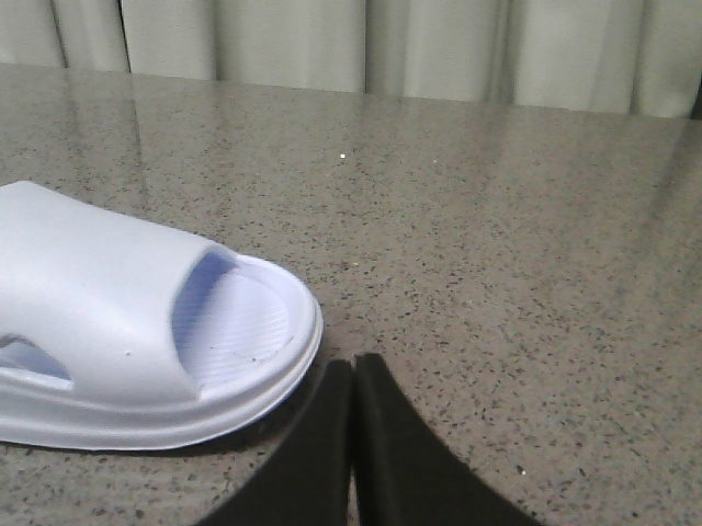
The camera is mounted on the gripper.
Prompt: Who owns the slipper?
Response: Can't tell from the photo.

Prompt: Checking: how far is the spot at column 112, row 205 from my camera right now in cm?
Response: 31.3

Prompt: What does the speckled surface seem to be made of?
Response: Polished stone, like granite.

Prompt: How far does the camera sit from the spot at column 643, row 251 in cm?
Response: 32.1

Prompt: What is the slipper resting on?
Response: The slipper is on a speckled brownish-grey surface.

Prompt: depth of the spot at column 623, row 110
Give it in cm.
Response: 58.0

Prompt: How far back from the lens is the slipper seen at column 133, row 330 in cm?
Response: 15.9

